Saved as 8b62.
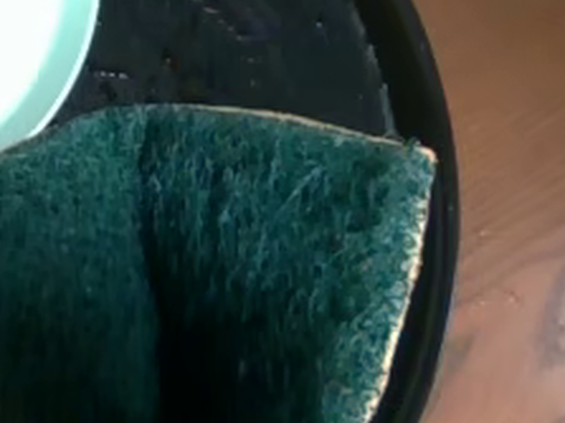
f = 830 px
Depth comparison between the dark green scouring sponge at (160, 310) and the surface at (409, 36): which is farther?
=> The surface at (409, 36)
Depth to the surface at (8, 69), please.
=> ~278 mm
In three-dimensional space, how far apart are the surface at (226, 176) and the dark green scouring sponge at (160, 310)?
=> ~15 mm
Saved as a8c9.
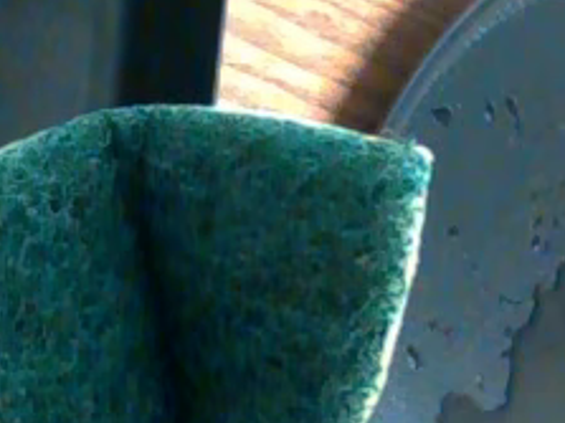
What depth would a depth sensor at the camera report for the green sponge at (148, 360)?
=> ~82 mm
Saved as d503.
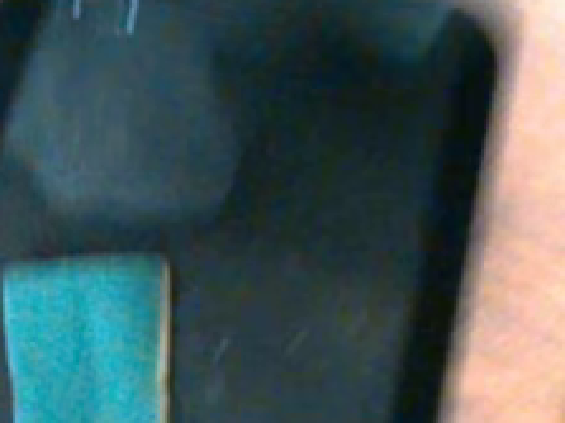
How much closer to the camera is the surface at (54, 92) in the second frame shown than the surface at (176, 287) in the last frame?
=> 94 mm
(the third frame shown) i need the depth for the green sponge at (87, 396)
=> ~272 mm
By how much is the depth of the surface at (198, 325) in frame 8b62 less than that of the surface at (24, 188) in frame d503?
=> 237 mm
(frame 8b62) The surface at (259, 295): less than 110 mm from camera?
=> Yes
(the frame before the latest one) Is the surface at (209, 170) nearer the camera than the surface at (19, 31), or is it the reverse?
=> The surface at (209, 170)
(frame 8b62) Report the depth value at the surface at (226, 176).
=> ~85 mm
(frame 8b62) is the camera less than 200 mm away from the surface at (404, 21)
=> No
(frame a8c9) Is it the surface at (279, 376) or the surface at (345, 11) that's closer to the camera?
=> The surface at (279, 376)
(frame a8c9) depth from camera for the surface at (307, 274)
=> ~81 mm
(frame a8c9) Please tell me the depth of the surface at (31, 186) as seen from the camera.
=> ~82 mm
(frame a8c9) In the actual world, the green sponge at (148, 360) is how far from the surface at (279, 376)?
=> ~14 mm
